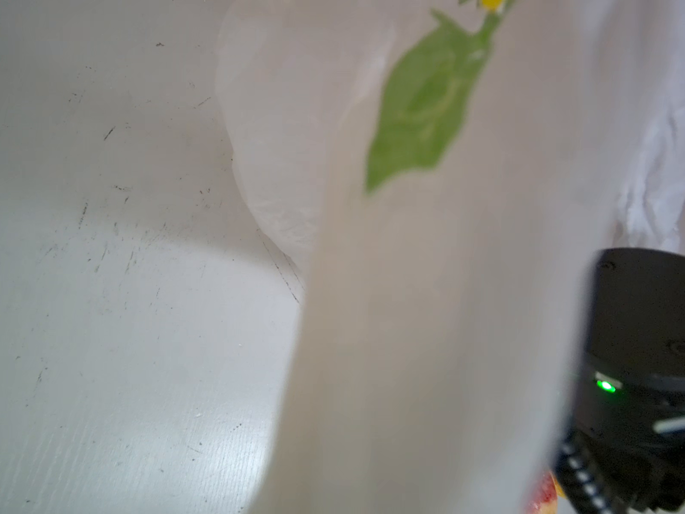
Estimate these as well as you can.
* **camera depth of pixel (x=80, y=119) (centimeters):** 24.2
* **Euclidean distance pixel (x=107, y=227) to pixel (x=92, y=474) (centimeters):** 17.5
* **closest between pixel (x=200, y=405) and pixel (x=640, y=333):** pixel (x=640, y=333)
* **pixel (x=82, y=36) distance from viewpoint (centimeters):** 25.1
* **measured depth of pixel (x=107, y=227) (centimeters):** 23.9
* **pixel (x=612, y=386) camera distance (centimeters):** 9.9
